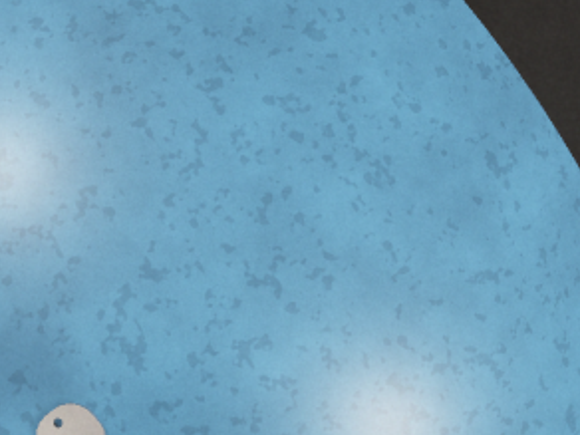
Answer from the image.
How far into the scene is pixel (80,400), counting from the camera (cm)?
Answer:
20.2 centimeters
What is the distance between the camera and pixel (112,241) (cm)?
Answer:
21.5 centimeters
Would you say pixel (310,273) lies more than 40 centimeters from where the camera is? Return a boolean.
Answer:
False
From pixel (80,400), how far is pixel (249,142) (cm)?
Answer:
12.8 centimeters
